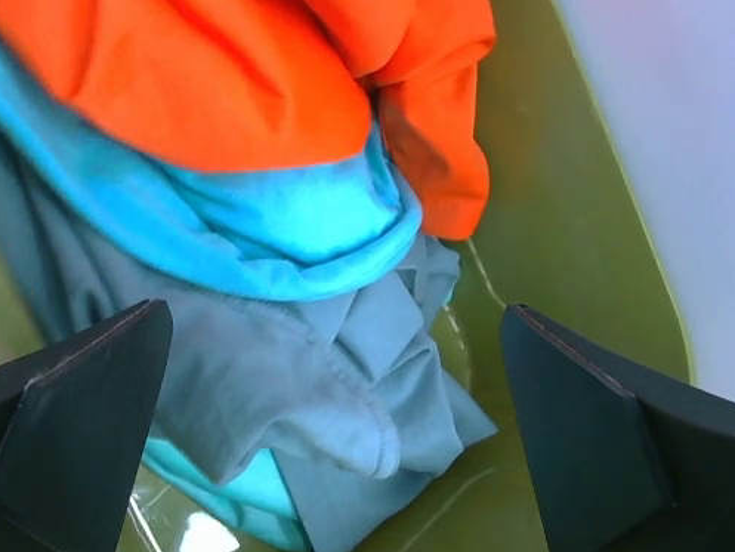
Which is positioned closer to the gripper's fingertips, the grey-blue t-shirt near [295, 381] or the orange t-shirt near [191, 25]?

the grey-blue t-shirt

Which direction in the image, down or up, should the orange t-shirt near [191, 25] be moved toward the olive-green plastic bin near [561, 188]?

down

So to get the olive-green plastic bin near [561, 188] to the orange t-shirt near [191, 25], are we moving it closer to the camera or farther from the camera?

closer

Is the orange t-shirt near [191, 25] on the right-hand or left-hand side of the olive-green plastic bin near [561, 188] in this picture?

left

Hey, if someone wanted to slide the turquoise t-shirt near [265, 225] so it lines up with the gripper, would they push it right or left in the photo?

right

